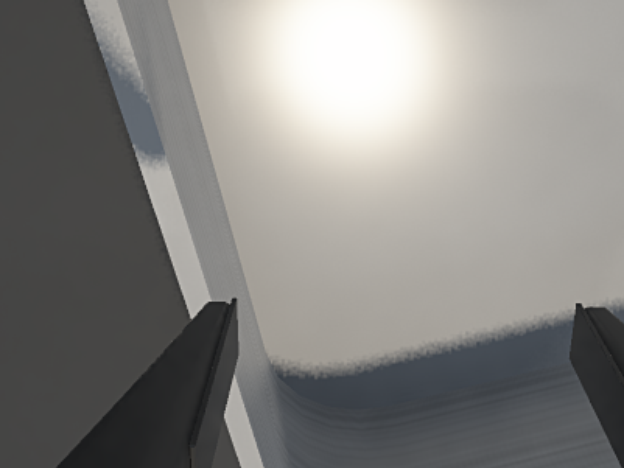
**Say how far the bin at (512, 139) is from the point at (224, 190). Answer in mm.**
approx. 91 millimetres

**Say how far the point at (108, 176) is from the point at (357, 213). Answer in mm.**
approx. 77 millimetres

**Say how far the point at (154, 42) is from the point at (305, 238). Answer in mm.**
approx. 106 millimetres

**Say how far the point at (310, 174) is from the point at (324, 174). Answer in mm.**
approx. 4 millimetres

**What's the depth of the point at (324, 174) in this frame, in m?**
approx. 0.250 metres

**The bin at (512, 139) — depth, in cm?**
approx. 25.2 centimetres

